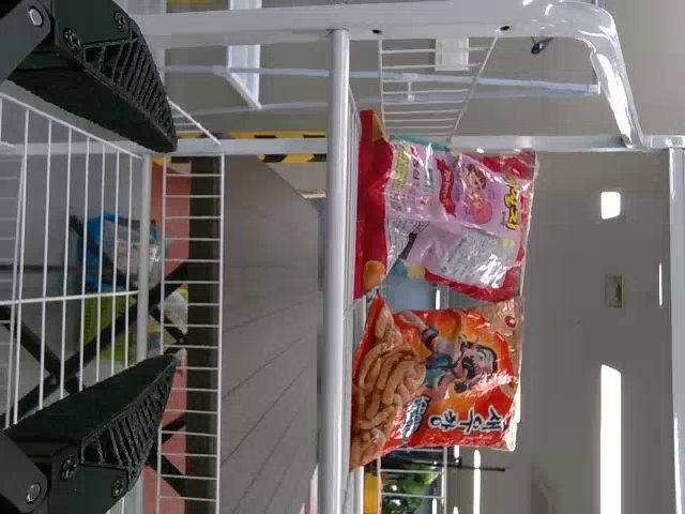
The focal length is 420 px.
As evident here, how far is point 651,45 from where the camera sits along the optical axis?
138.3cm

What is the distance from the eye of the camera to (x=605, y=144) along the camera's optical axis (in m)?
0.468

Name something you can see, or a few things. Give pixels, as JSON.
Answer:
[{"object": "pink snack bag", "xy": [467, 257]}]

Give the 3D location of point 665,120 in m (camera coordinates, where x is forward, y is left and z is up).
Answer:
(1.372, -1.067, 0.437)

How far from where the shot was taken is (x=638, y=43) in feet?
4.560

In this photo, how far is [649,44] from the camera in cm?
138.5

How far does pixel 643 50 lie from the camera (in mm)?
1387

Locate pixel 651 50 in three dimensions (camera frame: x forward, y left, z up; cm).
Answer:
(138.3, -102.8, 67.1)

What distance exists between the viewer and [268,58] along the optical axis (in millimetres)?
1603

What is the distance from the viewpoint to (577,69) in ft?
4.655

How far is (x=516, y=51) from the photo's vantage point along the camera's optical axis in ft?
4.762
